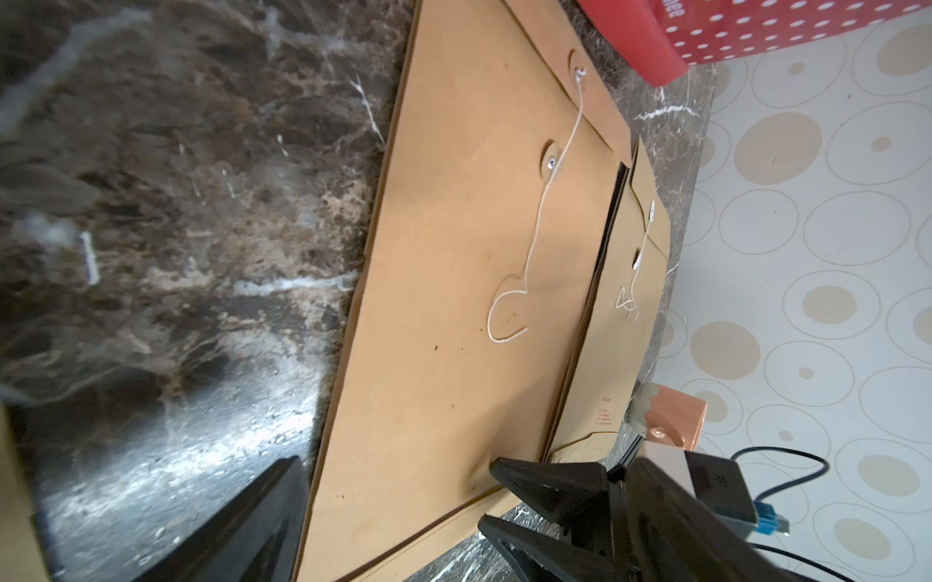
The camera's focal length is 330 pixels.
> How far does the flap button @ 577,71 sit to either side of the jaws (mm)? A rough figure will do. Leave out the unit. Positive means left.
-79
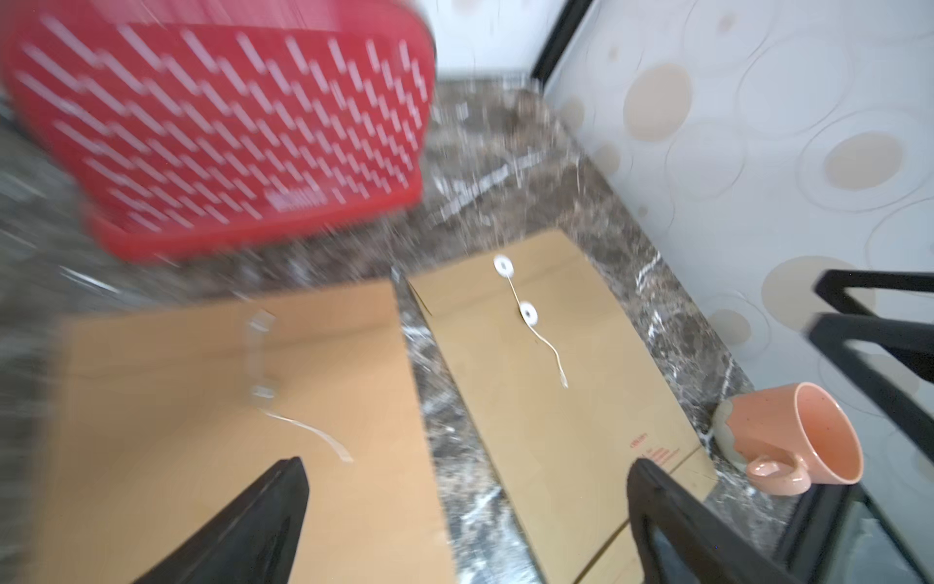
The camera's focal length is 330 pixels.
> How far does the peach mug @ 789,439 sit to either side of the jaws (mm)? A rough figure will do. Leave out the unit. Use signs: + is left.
-324
